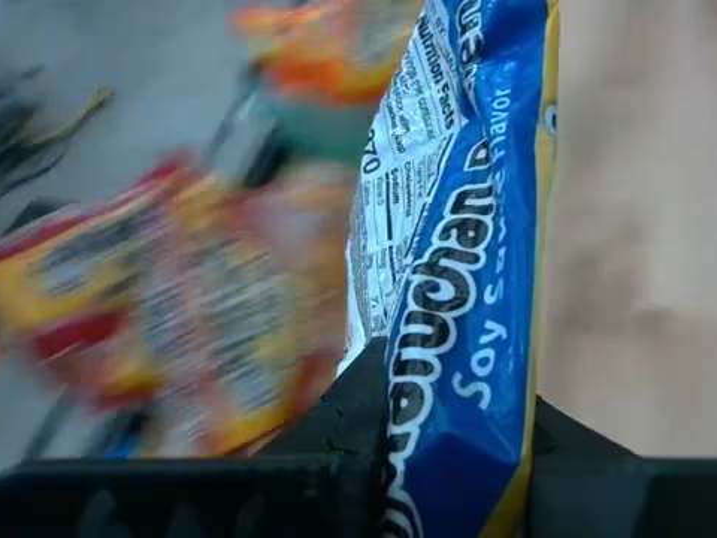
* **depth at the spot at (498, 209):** 3 in
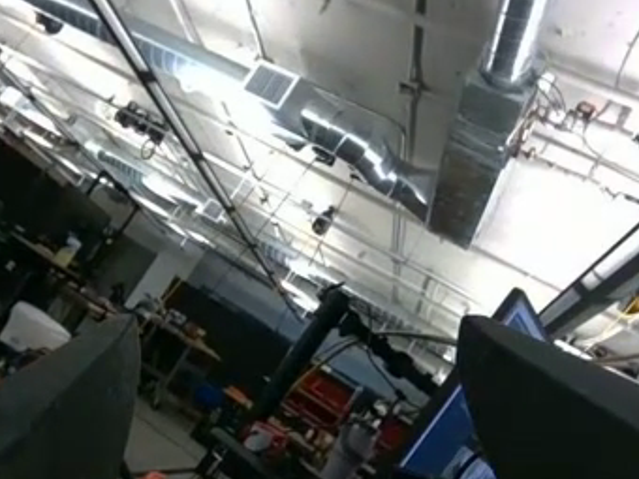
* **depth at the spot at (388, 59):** 127 in
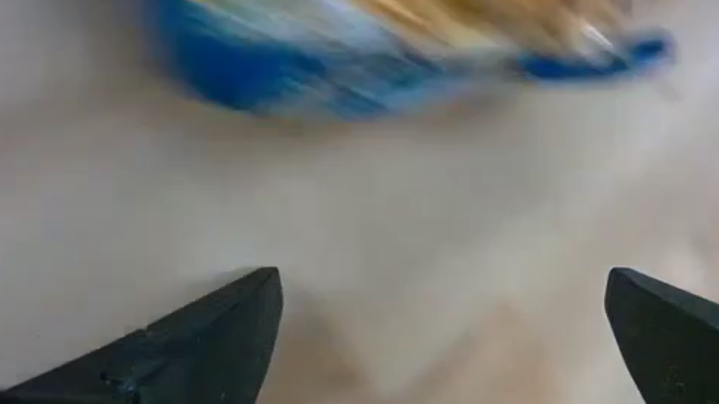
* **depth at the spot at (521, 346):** 6 in
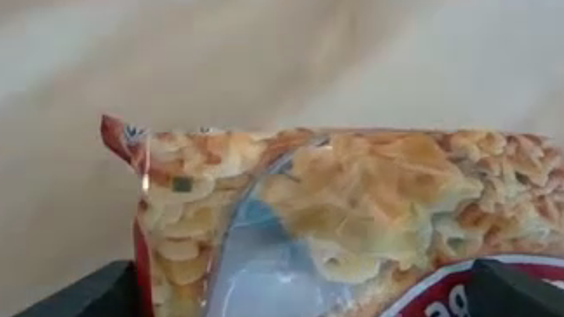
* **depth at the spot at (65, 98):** 5 in
